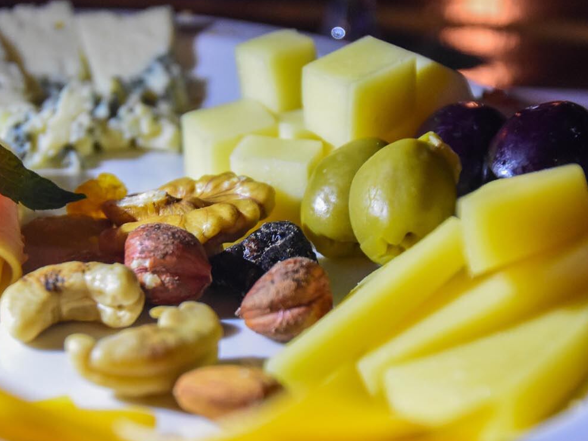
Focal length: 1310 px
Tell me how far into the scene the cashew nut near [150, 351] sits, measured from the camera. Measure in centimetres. Around 23.0 centimetres.
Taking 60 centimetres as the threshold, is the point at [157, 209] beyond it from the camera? No.
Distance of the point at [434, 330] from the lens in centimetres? It's 22.9 centimetres away.
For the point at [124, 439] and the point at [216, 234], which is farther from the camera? The point at [216, 234] is farther.
